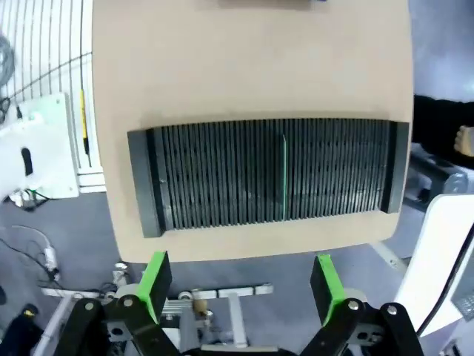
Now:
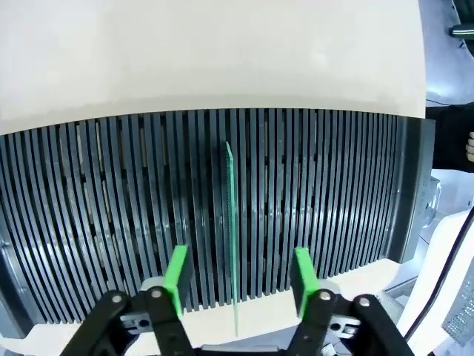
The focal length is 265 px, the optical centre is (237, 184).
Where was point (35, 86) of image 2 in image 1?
[177, 100]
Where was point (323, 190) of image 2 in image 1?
[334, 162]
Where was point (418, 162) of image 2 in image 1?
[396, 148]
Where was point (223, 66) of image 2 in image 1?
[279, 94]
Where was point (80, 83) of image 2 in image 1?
[204, 101]
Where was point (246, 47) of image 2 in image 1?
[291, 83]
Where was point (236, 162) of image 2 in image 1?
[287, 144]
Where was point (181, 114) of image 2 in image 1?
[260, 120]
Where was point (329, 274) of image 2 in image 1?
[339, 213]
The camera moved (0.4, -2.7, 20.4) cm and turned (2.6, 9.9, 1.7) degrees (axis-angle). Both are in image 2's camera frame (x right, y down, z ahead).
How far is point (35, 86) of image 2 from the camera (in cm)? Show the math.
In image 1: (177, 100)
Lens distortion: too large to triangulate
Depth by eye ≈ 15.8 cm
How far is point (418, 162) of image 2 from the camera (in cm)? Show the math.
In image 1: (396, 148)
Lens distortion: too large to triangulate
Depth by eye ≈ 24.8 cm
